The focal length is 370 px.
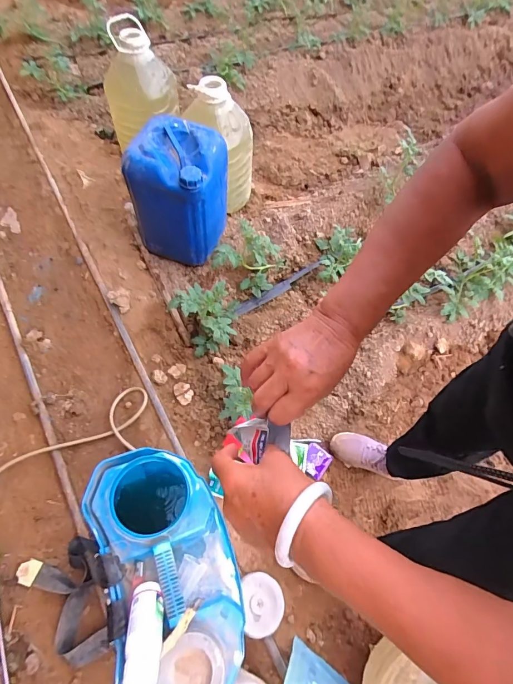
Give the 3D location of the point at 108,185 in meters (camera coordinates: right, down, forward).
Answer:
(-0.576, -0.608, 1.441)

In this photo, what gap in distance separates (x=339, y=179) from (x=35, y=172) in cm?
131.1

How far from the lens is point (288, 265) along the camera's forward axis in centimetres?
141.6

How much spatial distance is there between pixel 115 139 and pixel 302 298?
1.137 meters

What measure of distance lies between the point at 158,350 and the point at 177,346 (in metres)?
0.061

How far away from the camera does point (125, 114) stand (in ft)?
4.565

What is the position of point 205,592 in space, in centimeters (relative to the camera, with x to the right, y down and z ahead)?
(-8.0, 39.2, 58.1)

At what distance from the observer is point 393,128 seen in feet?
6.891

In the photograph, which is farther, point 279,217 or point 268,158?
point 268,158

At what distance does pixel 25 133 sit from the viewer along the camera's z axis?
1612mm

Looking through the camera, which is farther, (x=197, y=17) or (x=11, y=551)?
(x=197, y=17)

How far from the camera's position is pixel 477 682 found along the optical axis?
0.729 ft

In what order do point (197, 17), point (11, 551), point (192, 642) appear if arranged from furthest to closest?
point (197, 17), point (11, 551), point (192, 642)

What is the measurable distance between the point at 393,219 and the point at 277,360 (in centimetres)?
18.0

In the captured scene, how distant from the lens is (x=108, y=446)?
3.432 feet

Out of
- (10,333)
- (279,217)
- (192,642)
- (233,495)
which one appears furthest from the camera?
(279,217)

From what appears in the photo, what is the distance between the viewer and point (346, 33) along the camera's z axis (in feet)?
7.398

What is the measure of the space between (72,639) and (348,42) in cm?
296.3

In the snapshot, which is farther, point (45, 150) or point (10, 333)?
point (45, 150)

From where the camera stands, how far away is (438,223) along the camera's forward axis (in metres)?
0.353

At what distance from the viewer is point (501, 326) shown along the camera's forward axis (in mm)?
1358

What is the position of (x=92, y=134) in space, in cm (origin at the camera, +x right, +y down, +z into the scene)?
(-72.0, -91.3, 163.1)

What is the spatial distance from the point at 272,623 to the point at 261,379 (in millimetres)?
796
